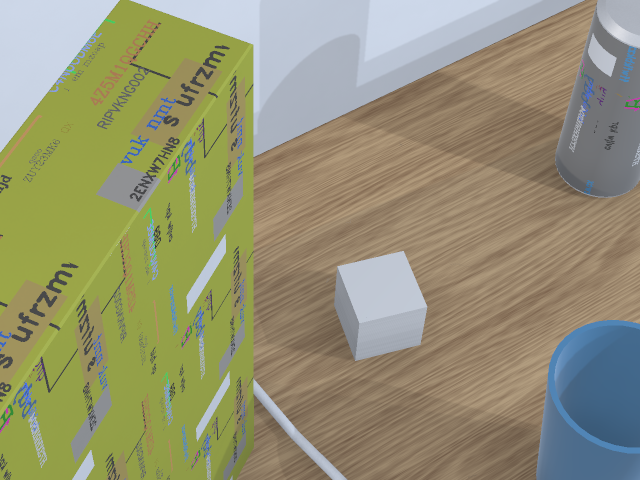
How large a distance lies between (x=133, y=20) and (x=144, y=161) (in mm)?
64

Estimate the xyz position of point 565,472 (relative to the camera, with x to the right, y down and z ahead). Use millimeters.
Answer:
(117, 111, 656)

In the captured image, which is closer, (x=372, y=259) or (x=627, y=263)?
(x=372, y=259)

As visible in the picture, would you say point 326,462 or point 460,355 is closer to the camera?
point 326,462

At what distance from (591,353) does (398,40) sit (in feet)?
1.06

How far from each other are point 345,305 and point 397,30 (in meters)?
0.24

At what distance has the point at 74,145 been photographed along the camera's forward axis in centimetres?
44.4

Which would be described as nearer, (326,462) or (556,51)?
(326,462)

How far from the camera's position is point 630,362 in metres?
0.67

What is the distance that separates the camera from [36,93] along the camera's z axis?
75.2 centimetres

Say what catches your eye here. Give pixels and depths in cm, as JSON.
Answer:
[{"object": "block", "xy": [379, 305], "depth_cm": 72.5}]

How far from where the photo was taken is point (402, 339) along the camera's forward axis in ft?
2.44

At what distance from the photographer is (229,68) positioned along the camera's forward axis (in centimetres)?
46.7

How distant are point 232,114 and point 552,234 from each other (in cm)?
36.6

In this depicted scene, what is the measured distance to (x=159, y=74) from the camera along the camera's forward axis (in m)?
0.46

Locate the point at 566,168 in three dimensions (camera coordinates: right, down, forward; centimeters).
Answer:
(14.6, -4.2, 81.6)

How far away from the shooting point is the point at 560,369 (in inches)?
25.78

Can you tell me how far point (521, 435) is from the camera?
725 mm
